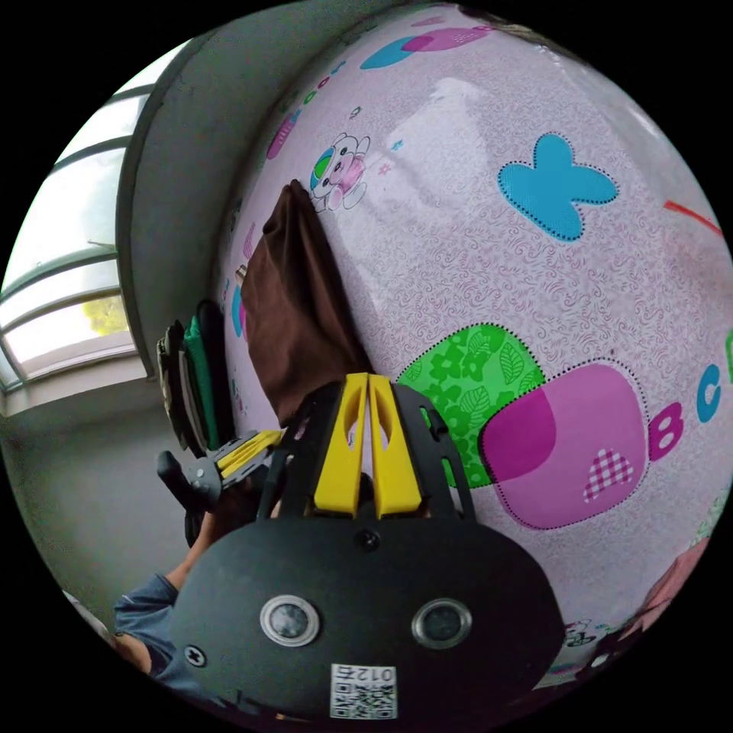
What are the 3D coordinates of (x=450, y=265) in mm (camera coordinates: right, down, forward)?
(74, -96, 172)

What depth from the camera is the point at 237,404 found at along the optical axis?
754 millimetres

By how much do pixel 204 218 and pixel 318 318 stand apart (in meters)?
0.989

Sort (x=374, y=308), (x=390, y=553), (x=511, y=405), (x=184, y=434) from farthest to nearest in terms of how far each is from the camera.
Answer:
1. (x=184, y=434)
2. (x=374, y=308)
3. (x=511, y=405)
4. (x=390, y=553)

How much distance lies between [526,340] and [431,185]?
0.570 ft

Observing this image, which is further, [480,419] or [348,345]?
[348,345]

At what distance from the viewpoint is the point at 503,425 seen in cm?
16.2

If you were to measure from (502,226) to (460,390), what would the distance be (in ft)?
0.490

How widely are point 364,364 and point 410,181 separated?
8.56 inches

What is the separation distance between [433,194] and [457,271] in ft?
0.286

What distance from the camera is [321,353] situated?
272 millimetres

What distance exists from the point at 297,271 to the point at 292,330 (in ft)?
0.286

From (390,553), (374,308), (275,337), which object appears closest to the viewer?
(390,553)

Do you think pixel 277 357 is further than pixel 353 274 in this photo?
Yes

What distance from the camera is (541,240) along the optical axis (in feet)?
0.372

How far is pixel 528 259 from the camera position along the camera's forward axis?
0.410 ft

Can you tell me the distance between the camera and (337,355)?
26.0cm

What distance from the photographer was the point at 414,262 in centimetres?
19.4

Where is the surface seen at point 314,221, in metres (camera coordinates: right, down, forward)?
(-0.082, -0.231, 0.275)

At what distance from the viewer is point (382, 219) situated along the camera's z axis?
0.677 ft

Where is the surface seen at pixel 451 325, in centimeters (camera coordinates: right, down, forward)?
(7.5, -4.2, 18.2)

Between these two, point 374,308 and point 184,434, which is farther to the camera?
point 184,434

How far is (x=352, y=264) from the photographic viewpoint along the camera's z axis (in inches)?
9.80
